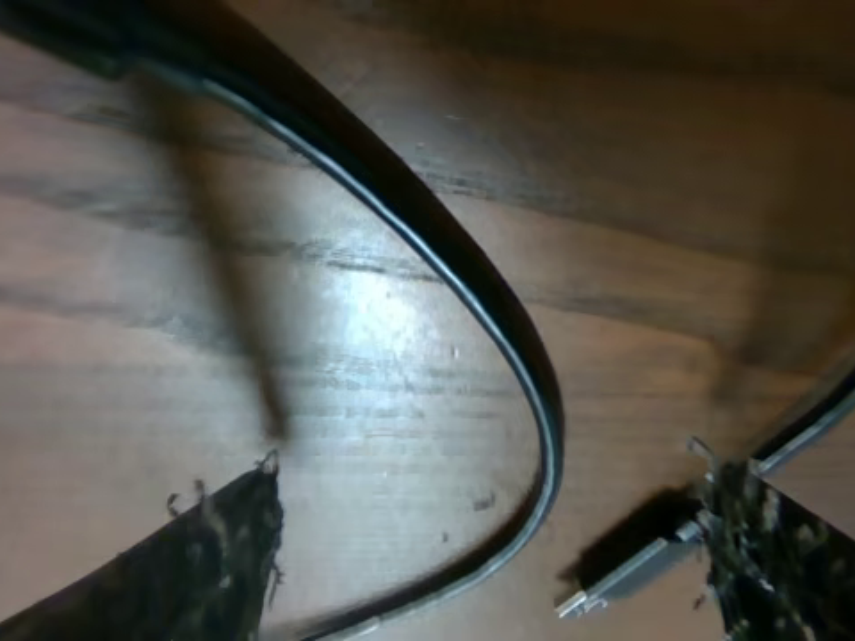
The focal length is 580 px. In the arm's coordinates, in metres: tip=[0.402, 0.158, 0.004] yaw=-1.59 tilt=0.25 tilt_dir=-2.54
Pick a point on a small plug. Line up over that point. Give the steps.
Small plug: pixel (651, 542)
Going straight down, the gripper lands at: (468, 456)
Offset right in the image: about 0.041 m
Offset up in the image: about -0.033 m
Image right, in the arm's axes = (cos(yaw), sin(yaw)) = (cos(-1.59), sin(-1.59)) = (-0.019, -1.000)
Image up, in the arm's axes = (-sin(yaw), cos(yaw)) = (1.000, -0.019)
Move = offset right * image right + offset up * image up = 0.041 * (-0.019, -1.000) + (-0.033) * (1.000, -0.019) = (-0.034, -0.040) m
New position = tip + move = (0.402, 0.158) + (-0.034, -0.040) = (0.368, 0.118) m
Length of the move = sqrt((-0.034)^2 + (-0.040)^2) = 0.052 m
Lined up already (within 0.02 m)? 0.052 >= 0.02, so no
